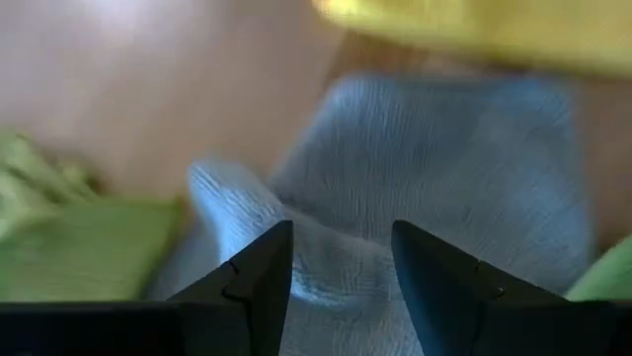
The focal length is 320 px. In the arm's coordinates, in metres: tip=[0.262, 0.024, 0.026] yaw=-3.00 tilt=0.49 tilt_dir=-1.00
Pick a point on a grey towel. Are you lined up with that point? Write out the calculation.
Grey towel: pixel (425, 169)
Going straight down, the gripper lands at: (359, 229)
Error right in the image ≈ 0.031 m
Error up in the image ≈ 0.028 m
Image right, in the arm's axes = (cos(yaw), sin(yaw)) = (cos(-3.00), sin(-3.00)) = (-0.990, -0.141)
Image up, in the arm's axes = (-sin(yaw), cos(yaw)) = (0.141, -0.990)
Move = error right × image right + error up × image up = 0.031 × (-0.990, -0.141) + 0.028 × (0.141, -0.990) = (-0.027, -0.032) m
Goal = tip + move = (0.262, 0.024) + (-0.027, -0.032) = (0.235, -0.008) m
Distance to move = √((-0.027)² + (-0.032)²) = 0.042 m
Lined up (within 0.02 m)? 0.042 ≥ 0.02, so no
